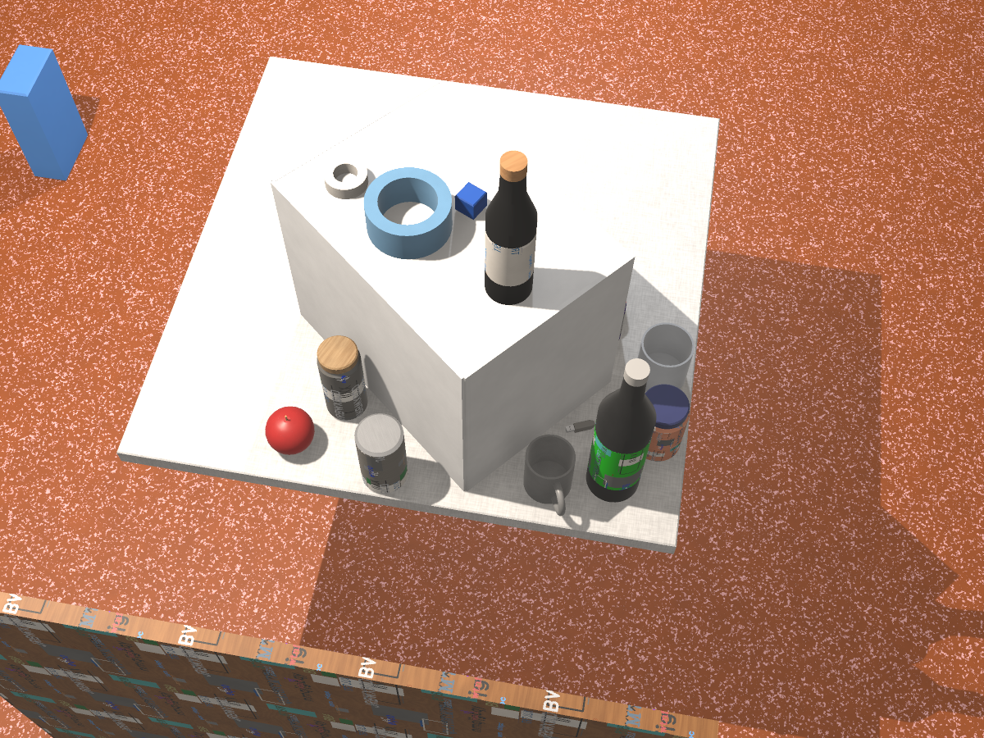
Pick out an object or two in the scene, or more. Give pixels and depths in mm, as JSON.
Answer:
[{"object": "mug", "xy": [549, 463], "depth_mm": 1664}]

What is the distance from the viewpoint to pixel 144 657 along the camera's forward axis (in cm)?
116.2

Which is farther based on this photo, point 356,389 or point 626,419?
point 356,389

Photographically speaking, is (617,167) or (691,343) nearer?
(691,343)

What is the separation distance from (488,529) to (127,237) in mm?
1126

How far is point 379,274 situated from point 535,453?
0.361 meters

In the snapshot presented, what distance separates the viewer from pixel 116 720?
57.13 inches

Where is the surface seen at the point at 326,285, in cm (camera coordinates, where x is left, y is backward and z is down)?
(22.7, -159.7, -11.4)

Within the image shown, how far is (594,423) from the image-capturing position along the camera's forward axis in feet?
5.547

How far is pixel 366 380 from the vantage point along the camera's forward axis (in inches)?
67.52

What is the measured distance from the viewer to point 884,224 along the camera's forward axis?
2784mm

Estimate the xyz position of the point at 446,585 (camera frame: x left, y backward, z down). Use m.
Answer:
(0.090, -2.301, 0.428)

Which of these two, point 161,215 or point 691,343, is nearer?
point 691,343

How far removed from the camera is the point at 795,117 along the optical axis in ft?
9.708

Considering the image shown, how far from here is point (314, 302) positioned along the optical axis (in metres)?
1.697

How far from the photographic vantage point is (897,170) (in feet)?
9.424

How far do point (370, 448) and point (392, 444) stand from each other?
1.17 inches

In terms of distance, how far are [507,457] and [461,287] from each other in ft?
1.042
